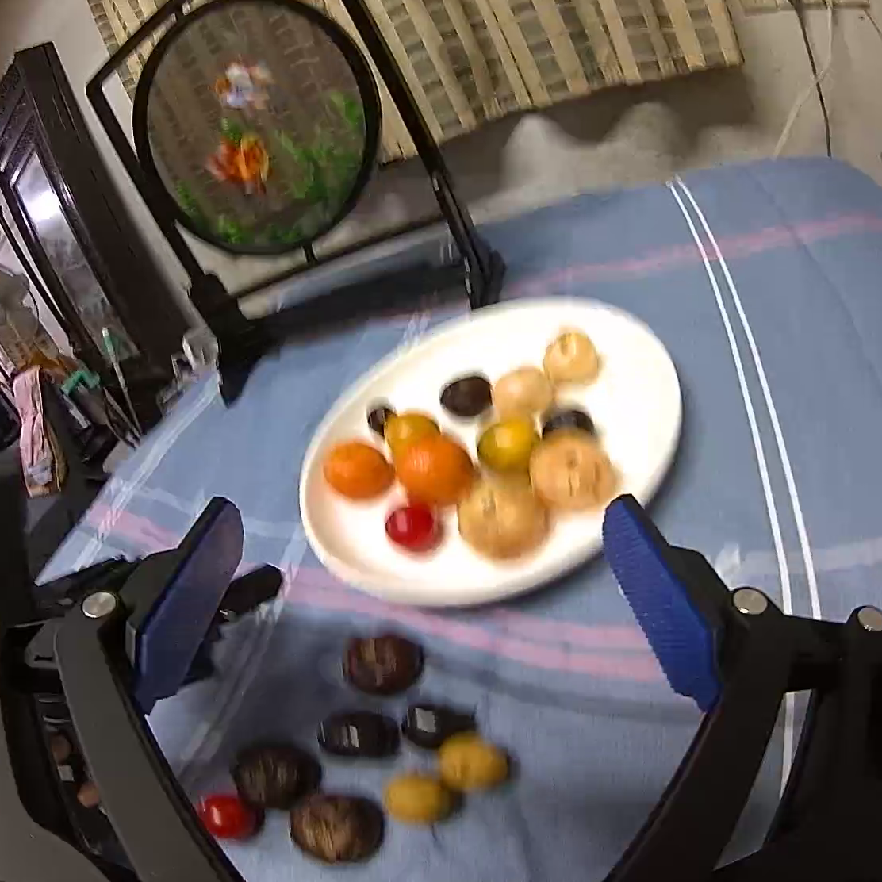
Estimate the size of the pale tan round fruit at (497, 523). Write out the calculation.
Physical span ≈ 4.1 cm
Opposite edges: (473, 548), (531, 491)
Apparent span = √((531 − 473)² + (548 − 491)²) = 81 px
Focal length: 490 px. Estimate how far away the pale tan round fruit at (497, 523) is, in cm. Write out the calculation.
Depth = focal length × physical span / apparent span = 490 × 4.1 / 81 = 24.8 cm
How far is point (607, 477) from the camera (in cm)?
23.2
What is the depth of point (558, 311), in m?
0.37
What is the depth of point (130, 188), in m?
1.38
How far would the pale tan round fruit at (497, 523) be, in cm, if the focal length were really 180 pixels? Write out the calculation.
Depth = focal length × physical span / apparent span = 180 × 4.1 / 81 = 9.1 cm
